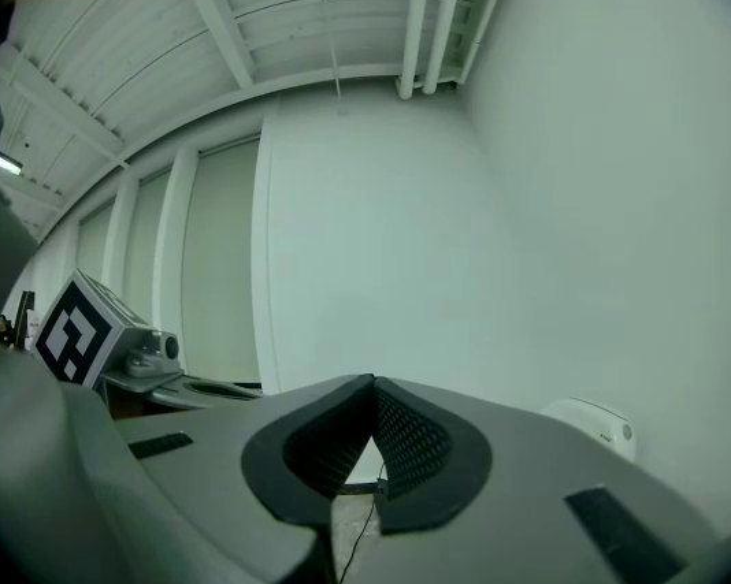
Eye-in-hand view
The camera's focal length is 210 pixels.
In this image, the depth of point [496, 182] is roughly 972 millimetres.
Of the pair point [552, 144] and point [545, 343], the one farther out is point [545, 343].
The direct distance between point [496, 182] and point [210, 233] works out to 1856 millimetres.
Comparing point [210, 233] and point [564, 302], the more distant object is point [210, 233].
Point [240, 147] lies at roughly 1228 millimetres from the camera.
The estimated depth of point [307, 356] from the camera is 954 millimetres.
